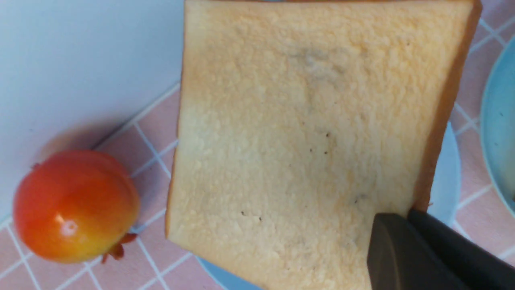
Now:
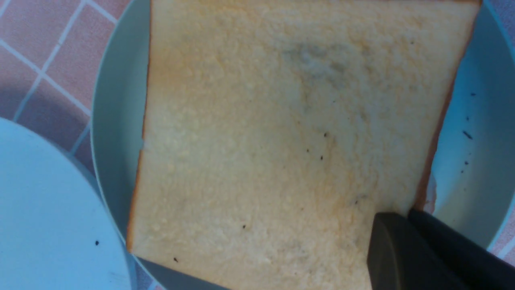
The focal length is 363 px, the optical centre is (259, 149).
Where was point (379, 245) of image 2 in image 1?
on the gripper
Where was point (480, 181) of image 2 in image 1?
out of view
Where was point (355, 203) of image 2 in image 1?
moved
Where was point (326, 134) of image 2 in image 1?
moved
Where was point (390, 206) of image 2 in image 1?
moved
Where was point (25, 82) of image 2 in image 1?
hidden
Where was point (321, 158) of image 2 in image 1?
moved
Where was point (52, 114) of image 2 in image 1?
hidden
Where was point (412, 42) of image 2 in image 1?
moved
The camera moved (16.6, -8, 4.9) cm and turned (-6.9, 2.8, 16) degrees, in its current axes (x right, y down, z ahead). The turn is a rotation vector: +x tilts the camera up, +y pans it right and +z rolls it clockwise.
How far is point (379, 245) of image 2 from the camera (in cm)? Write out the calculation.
Match in image 1: it moves with the camera, so can't triangulate
Depth by eye: about 10.5 cm
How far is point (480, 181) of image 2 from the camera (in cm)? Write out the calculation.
Match in image 1: out of view, so can't triangulate
Depth by eye: about 16.6 cm
